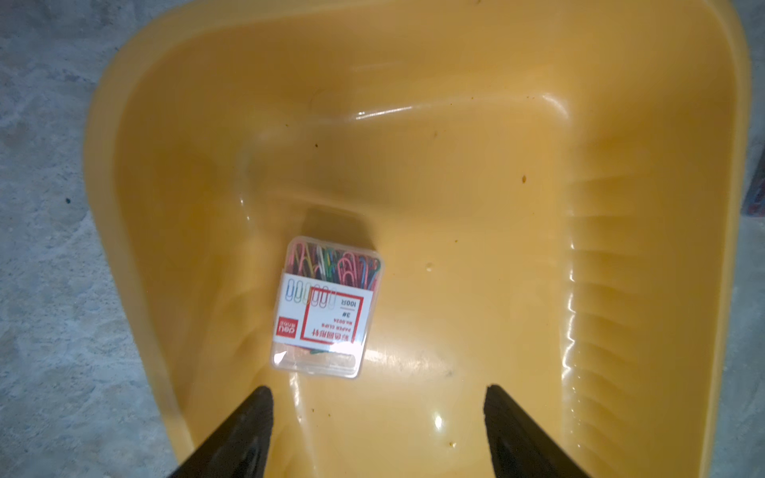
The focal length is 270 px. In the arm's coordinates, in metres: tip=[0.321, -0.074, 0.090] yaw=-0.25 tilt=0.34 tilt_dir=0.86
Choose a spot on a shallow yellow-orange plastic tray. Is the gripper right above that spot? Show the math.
Shallow yellow-orange plastic tray: pixel (516, 143)
Going straight down, the gripper lands at: (363, 327)
Error right in the image ~ 0.104 m
Error up in the image ~ 0.096 m
Image right, in the arm's axes = (cos(yaw), sin(yaw)) = (cos(-0.25), sin(-0.25)) = (0.969, -0.247)
Image up, in the arm's axes = (-sin(yaw), cos(yaw)) = (0.247, 0.969)
Move = error right * image right + error up * image up = 0.104 * (0.969, -0.247) + 0.096 * (0.247, 0.969) = (0.124, 0.067) m
Target = tip + move = (0.321, -0.074) + (0.124, 0.067) = (0.445, -0.007) m
Distance to move = sqrt(0.124**2 + 0.067**2) = 0.141 m
Lined up (within 0.02 m)? 0.141 >= 0.02, so no
